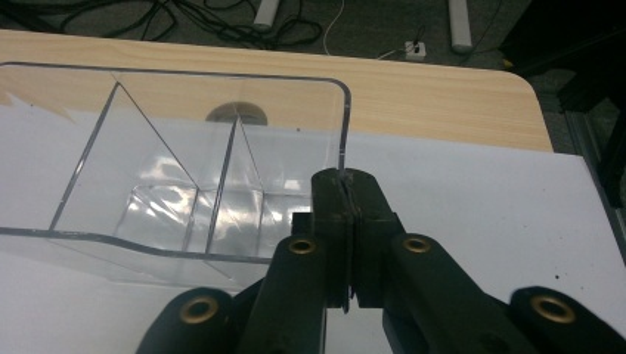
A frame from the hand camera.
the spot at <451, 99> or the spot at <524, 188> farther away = the spot at <451, 99>
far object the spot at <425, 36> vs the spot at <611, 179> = the spot at <425, 36>
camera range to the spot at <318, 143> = 21.7 cm
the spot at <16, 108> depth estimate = 23.6 cm
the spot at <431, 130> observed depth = 25.3 cm
